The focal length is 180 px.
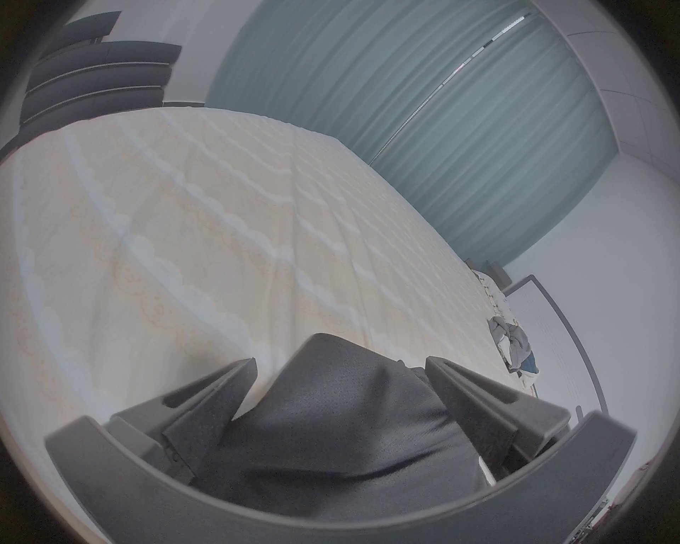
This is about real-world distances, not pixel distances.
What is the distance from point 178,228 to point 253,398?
0.400 ft

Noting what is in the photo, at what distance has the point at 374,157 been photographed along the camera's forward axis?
1.232 metres

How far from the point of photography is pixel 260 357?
9.6 cm

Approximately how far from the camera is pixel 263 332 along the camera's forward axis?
10.6cm

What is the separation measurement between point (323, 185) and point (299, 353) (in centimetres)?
30.2

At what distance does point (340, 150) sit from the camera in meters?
0.802

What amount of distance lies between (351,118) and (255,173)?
133.5cm

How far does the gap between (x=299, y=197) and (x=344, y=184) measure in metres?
0.221

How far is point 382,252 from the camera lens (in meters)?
0.301

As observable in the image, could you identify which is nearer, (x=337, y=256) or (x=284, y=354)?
(x=284, y=354)

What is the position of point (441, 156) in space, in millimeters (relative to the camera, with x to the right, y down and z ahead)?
(766, -865, 1121)

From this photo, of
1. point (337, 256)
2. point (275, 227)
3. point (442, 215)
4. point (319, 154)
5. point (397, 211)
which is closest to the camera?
point (275, 227)

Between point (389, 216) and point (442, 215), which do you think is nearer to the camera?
point (389, 216)

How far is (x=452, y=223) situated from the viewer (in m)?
1.412

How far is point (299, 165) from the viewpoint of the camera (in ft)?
1.031

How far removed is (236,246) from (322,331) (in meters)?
0.092

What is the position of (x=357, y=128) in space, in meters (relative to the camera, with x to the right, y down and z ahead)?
(0.134, -1.049, 1.126)

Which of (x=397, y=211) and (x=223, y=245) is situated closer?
(x=223, y=245)

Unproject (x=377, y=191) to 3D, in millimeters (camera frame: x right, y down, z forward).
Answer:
(140, -294, 628)

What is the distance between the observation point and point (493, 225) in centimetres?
132.2

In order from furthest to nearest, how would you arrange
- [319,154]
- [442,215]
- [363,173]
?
[442,215], [363,173], [319,154]

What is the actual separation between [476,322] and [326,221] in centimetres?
54.9

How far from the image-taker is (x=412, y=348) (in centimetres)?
19.7
